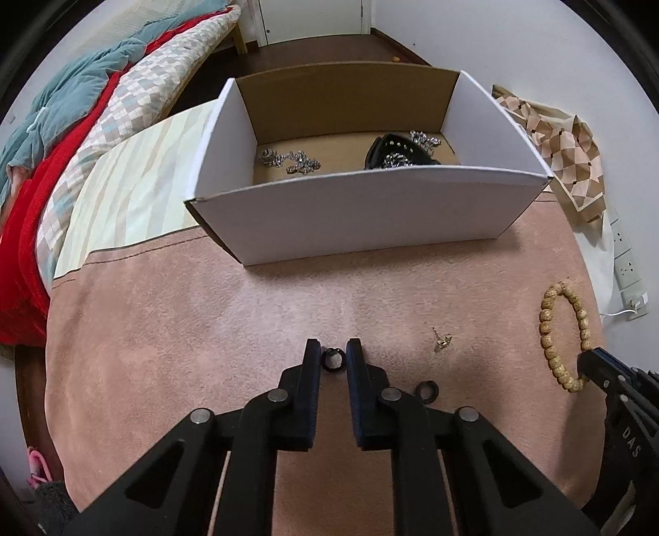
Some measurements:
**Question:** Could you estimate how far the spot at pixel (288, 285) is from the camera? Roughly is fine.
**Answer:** 147 millimeters

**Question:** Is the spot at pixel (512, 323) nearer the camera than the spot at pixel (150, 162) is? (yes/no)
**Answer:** Yes

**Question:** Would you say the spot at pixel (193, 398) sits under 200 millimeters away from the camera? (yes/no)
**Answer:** Yes

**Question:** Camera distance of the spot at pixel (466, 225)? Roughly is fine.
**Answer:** 133 millimeters

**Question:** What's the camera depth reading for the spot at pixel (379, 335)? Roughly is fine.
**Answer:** 135 millimeters

